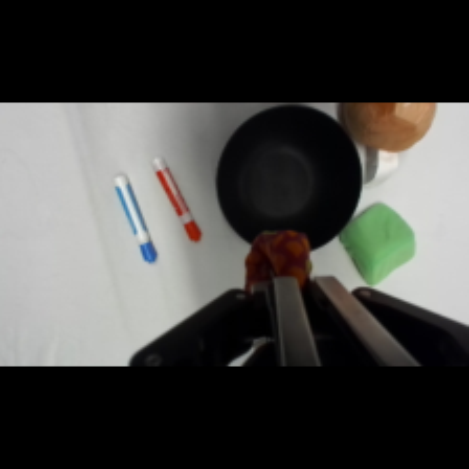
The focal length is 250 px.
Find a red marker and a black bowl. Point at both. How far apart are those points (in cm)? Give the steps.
Red marker: at (164, 172), depth ≈ 34.0 cm
Black bowl: at (296, 168), depth ≈ 36.0 cm
Gap in the image plane ≈ 18.2 cm
Depth gap = 36.0 − 34.0 = 2.0 cm
Total distance = √(gap in the image plane² + depth gap²) = √(18.2² + 2.0²) = 18.3 cm
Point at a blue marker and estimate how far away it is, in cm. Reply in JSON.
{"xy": [126, 193], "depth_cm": 34.1}
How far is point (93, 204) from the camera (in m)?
0.354
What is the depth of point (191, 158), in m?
0.353
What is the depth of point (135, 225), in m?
0.347
